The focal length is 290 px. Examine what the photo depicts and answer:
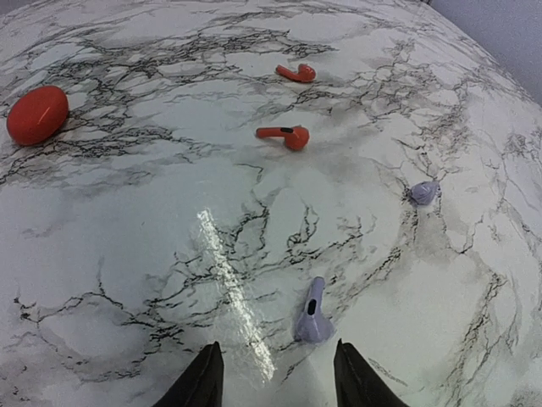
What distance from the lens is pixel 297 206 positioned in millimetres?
160

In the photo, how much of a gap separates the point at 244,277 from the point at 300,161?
0.267 feet

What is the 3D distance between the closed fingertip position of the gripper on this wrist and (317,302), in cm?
3.7

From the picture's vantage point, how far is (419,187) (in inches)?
6.78

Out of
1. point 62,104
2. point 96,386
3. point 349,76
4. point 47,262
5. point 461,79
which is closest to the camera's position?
point 96,386

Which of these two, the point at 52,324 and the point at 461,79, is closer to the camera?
the point at 52,324

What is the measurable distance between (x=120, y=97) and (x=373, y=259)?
0.663 ft

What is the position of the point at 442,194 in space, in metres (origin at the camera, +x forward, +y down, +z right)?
(0.191, -0.011, 0.125)

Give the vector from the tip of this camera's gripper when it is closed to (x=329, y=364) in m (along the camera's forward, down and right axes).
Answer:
(0.027, 0.020, 0.024)

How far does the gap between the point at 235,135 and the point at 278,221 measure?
0.214 feet

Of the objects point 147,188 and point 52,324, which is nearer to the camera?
point 52,324

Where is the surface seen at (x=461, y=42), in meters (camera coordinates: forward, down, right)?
(0.454, -0.358, 0.400)

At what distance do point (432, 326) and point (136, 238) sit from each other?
6.59 inches

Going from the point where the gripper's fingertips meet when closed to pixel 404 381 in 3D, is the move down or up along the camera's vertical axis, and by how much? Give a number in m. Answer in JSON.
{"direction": "down", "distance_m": 0.036}

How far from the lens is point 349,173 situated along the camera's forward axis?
0.591 ft

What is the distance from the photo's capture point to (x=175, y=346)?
0.11 meters

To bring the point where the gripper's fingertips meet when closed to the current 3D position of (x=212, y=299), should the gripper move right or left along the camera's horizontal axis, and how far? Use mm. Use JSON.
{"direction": "left", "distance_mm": 30}

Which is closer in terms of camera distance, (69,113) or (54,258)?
(54,258)

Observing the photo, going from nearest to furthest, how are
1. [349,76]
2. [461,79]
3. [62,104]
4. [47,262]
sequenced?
[47,262] < [62,104] < [349,76] < [461,79]

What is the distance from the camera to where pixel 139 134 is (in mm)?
163

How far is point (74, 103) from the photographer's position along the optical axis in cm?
16.7

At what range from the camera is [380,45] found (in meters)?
0.31

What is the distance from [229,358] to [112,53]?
258 millimetres

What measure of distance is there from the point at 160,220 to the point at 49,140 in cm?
10.8

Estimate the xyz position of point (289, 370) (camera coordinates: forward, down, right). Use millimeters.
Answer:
(115, 73, 6)

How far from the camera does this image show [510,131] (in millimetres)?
289

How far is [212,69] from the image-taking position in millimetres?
209
